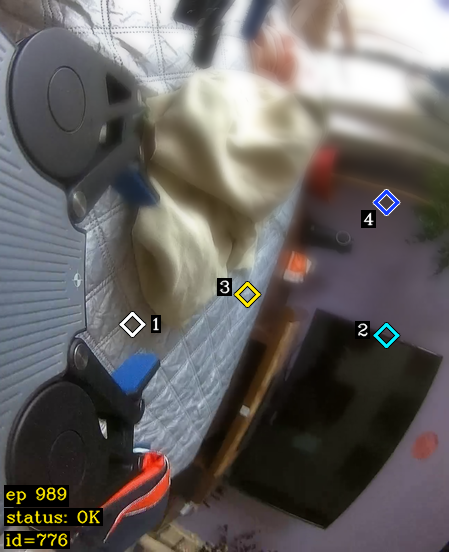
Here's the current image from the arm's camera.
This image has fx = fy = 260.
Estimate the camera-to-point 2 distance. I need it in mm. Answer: Approx. 808 mm.
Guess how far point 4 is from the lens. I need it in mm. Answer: Approx. 1067 mm.
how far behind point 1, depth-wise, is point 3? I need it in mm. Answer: Approx. 204 mm.
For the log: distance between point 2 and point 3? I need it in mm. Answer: Approx. 729 mm.
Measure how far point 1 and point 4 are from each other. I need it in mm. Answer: Approx. 1352 mm.
